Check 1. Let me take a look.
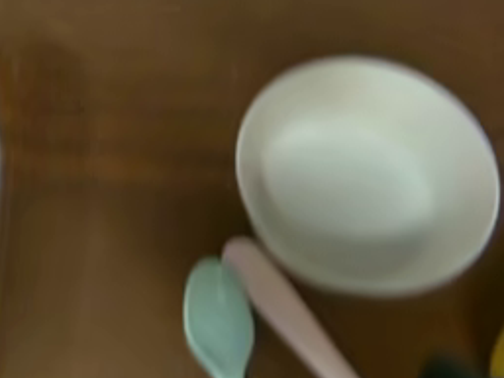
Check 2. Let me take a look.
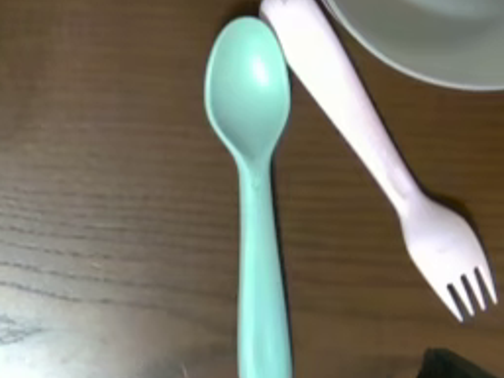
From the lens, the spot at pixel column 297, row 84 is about 0.267 m away.
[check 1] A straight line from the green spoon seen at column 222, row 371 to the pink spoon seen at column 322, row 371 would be 0.048 m long.
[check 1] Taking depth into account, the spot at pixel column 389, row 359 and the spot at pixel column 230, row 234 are 0.096 m apart.
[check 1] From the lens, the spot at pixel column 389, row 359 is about 0.331 m away.
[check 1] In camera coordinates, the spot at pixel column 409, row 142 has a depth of 0.368 m.
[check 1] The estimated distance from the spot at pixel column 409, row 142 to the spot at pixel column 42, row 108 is 0.204 m.
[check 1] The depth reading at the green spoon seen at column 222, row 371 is 0.311 m.
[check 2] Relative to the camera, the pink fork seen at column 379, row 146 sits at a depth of 0.274 m.
